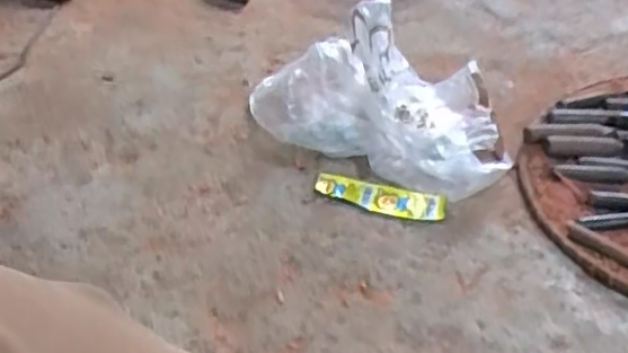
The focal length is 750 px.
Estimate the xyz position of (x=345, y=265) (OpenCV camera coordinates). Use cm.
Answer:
(4.0, 11.3, 94.3)

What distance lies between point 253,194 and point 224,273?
0.125 meters

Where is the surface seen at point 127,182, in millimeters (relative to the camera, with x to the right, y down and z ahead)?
(-255, 8, 1019)

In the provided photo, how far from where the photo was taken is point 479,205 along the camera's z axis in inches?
40.08

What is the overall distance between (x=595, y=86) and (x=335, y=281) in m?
0.554

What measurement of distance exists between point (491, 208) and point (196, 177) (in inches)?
16.01

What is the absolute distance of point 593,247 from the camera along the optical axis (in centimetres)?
94.7

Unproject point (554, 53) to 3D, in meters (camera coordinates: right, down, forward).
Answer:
(0.408, -0.208, 1.270)

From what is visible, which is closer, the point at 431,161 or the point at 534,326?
the point at 534,326

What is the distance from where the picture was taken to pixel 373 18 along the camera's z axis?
1.071 metres

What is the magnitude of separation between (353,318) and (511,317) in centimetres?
18.6

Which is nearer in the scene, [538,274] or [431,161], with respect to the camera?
[538,274]

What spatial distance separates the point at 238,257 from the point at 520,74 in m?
0.592

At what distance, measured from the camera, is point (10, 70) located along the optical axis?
44.85 inches

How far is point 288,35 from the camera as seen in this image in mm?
1273

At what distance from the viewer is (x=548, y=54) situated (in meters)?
1.270

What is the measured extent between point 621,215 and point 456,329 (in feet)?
0.963

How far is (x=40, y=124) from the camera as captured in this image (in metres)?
1.081

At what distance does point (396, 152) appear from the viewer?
105.1 centimetres

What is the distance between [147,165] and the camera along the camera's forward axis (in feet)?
3.453
